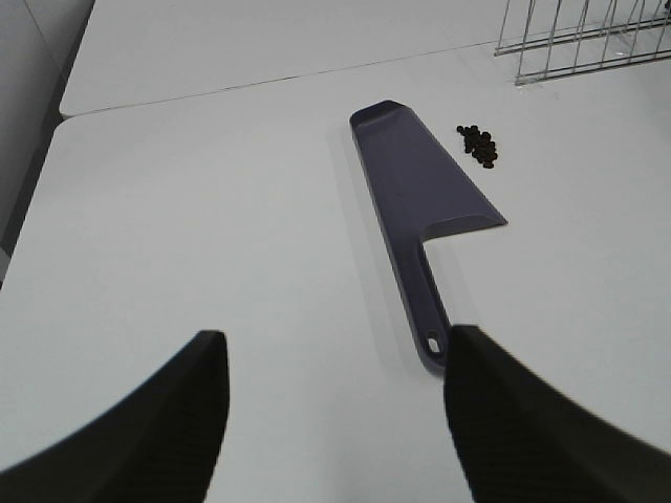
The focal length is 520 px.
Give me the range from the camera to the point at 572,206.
~49 centimetres
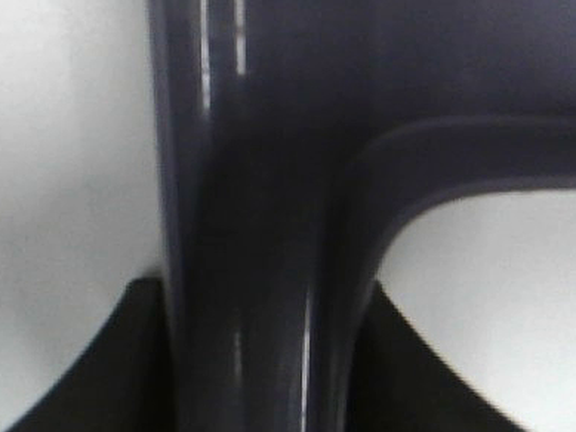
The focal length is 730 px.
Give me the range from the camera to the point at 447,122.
~12 centimetres
